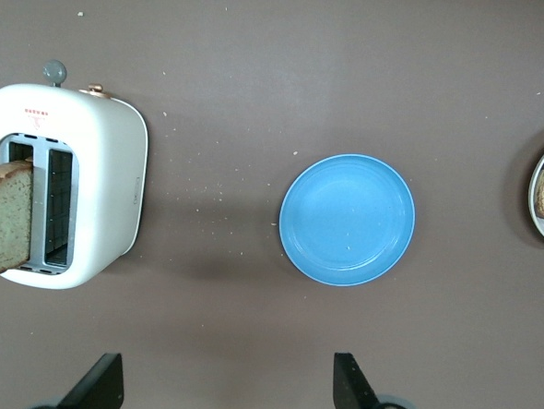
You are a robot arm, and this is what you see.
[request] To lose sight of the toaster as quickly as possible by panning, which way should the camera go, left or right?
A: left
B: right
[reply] B: right
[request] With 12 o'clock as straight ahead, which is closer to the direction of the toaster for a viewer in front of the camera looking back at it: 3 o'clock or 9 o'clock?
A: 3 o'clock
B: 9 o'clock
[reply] A: 3 o'clock
